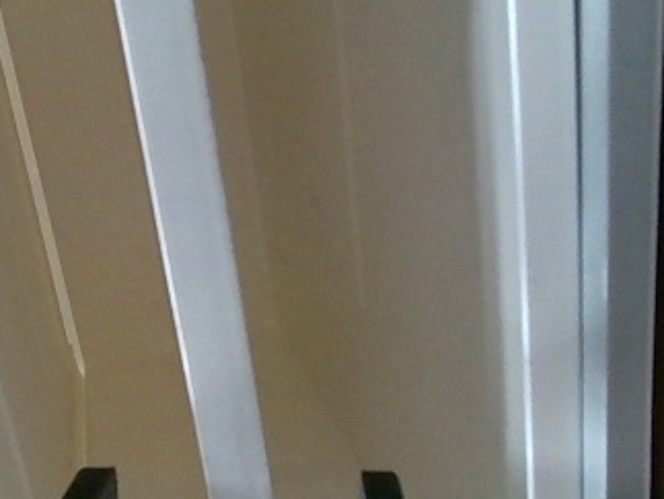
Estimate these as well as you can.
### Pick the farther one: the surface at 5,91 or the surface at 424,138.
the surface at 5,91

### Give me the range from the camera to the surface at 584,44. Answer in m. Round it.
0.14 m

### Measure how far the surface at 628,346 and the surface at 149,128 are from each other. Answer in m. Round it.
0.10 m

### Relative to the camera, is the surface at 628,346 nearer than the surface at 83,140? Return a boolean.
true

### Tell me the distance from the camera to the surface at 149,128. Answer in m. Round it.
0.13 m

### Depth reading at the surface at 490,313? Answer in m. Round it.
0.19 m

